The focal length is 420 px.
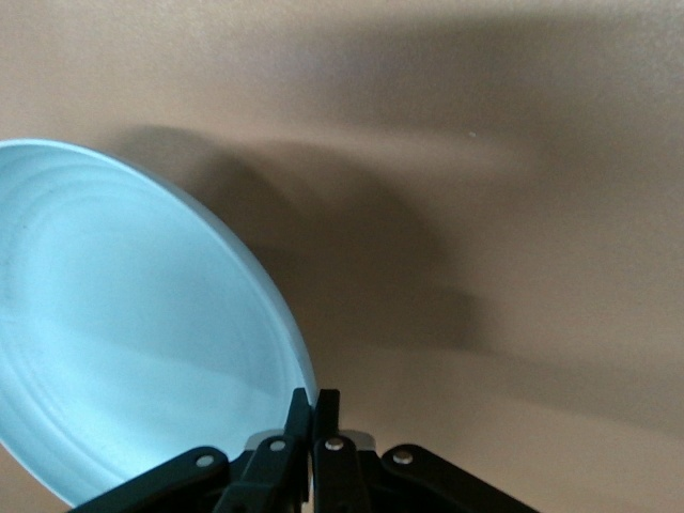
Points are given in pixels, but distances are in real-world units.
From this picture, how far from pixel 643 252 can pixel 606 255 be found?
0.037 ft

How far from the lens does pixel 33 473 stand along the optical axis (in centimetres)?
20.5

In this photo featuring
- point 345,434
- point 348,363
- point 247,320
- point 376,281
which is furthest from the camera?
point 348,363

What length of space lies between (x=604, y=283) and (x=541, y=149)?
0.186 ft

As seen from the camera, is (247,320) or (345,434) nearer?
(345,434)

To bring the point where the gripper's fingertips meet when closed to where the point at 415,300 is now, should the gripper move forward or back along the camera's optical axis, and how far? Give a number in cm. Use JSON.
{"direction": "forward", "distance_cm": 2.8}

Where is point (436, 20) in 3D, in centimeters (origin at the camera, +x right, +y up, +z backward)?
(3.2, 8.2, -14.1)

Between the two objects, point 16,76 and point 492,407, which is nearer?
point 492,407

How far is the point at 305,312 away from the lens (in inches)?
8.69

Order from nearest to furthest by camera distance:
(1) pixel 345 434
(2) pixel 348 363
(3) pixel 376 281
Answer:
(1) pixel 345 434 < (3) pixel 376 281 < (2) pixel 348 363

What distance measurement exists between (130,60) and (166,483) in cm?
19.2

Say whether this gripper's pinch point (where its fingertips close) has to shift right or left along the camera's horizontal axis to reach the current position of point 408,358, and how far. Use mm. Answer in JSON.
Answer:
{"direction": "right", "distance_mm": 43}

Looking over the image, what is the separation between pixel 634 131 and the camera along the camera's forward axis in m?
0.13

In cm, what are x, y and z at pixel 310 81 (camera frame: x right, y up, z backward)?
(-1.4, 7.2, -16.8)

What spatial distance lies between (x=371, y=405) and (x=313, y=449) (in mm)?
117

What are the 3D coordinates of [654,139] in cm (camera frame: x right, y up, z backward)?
(9.9, 3.8, -13.0)

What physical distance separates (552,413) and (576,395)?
0.01 metres

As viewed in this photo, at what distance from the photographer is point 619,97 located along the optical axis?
130 mm

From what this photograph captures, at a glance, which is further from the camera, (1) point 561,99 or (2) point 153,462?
(2) point 153,462

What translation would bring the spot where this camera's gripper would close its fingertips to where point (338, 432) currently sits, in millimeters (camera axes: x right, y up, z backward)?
(9, 5, 35)

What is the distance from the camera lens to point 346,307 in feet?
0.68

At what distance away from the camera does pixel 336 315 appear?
21.3cm

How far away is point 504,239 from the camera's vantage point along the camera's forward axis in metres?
0.16

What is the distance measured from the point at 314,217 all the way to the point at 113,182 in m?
0.08

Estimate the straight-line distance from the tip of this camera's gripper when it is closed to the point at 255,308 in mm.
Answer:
47

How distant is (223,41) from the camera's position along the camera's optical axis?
17.6 cm

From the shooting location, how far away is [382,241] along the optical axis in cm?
18.5
